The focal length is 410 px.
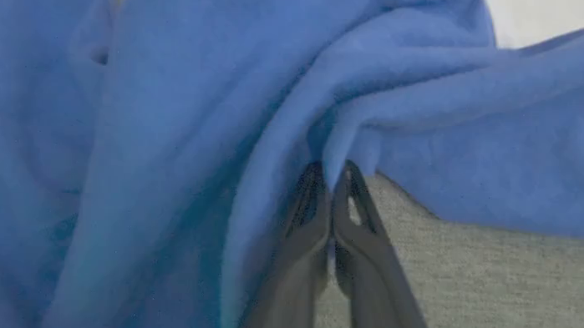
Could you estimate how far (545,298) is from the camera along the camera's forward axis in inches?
5.29

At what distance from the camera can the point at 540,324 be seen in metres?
0.13

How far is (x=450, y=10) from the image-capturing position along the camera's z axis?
15.0cm

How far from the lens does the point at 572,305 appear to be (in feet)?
0.44

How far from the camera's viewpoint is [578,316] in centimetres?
13.4

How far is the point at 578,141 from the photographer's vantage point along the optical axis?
0.465 feet

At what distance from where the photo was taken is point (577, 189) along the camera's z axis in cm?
14.4

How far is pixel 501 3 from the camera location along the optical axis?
157mm
